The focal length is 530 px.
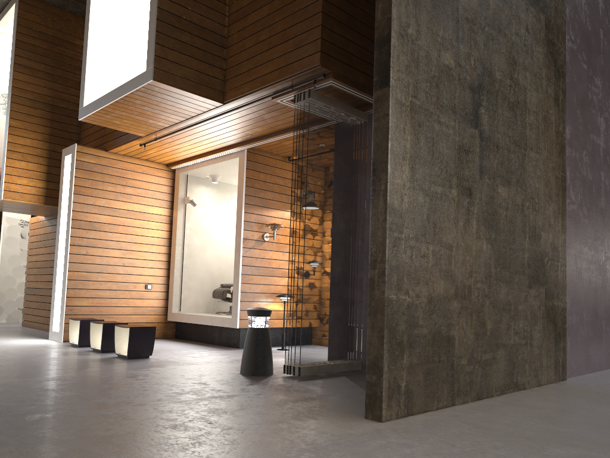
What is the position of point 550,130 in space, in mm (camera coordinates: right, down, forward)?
(2674, -1363, 5756)

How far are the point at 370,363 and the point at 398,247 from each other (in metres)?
0.83

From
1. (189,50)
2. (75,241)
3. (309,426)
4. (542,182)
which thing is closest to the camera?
(309,426)

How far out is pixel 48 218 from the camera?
33.8 ft

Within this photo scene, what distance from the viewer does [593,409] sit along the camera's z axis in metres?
4.27

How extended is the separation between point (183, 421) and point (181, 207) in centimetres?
640

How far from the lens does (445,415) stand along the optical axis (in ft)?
12.6

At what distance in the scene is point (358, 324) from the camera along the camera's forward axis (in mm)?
5974

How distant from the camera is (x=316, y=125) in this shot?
5.59 metres

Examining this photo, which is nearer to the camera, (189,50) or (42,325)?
(189,50)

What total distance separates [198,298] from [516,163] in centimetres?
615

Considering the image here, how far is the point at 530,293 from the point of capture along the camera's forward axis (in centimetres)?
527

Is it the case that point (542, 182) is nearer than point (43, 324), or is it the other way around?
point (542, 182)

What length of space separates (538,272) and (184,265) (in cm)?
599

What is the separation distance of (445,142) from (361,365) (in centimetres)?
282

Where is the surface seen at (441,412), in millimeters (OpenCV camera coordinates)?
(1019, 1173, 3931)

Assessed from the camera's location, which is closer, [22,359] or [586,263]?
[22,359]

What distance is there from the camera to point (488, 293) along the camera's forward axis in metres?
4.66

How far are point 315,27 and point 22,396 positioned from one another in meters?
4.19

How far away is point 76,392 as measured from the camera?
423cm

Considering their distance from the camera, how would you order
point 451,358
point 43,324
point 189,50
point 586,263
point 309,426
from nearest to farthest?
point 309,426, point 451,358, point 189,50, point 586,263, point 43,324

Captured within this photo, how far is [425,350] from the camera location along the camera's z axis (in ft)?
12.9

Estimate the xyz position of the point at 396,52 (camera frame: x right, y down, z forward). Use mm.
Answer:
(657, -1454, 3791)
